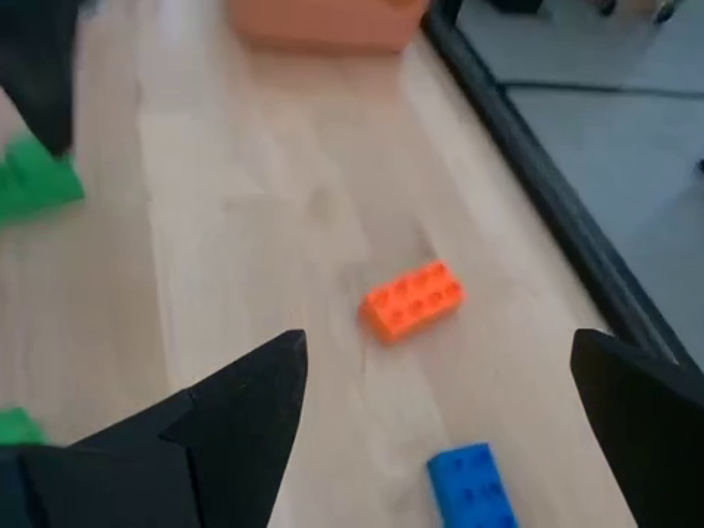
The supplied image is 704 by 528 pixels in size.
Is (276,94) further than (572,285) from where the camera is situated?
Yes

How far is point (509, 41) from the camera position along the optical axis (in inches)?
93.71

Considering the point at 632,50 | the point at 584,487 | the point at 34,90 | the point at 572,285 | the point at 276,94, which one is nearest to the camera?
the point at 34,90

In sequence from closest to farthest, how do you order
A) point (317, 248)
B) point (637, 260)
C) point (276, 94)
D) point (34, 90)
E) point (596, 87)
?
point (34, 90)
point (317, 248)
point (276, 94)
point (637, 260)
point (596, 87)

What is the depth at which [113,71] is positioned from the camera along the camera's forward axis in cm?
38.0

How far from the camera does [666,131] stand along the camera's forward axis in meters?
2.232

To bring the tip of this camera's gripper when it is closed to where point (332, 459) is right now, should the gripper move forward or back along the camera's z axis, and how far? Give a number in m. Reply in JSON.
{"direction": "forward", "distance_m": 0.138}

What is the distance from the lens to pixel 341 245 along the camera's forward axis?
32.7 centimetres

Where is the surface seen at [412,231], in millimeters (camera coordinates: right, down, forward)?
(46, -24, 349)

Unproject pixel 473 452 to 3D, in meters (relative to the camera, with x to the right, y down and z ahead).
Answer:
(0.064, 0.099, 0.243)

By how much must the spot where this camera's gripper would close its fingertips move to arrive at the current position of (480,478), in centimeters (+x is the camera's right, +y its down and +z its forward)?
(4.5, 9.1, 12.8)

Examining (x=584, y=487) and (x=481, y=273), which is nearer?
(x=584, y=487)

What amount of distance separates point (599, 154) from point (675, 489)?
223.0 centimetres

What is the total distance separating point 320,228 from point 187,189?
0.092 m

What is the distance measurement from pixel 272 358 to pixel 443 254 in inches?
10.57

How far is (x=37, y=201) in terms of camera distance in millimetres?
288

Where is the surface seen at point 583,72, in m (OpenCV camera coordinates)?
(1.214, -1.006, 2.380)

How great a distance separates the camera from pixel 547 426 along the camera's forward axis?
0.917 feet

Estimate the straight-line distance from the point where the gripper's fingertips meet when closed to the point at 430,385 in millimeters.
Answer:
183

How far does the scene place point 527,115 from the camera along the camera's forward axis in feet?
6.632

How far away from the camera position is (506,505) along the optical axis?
9.02 inches

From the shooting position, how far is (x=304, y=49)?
45.4 cm

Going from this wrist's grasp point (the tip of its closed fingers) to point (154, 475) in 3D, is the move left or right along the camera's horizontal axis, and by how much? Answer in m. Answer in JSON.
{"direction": "left", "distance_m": 0.042}

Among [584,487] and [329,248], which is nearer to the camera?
[584,487]

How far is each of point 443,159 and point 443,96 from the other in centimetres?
9.3

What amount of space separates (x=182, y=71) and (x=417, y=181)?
0.692 feet

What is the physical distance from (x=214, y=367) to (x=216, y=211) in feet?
0.360
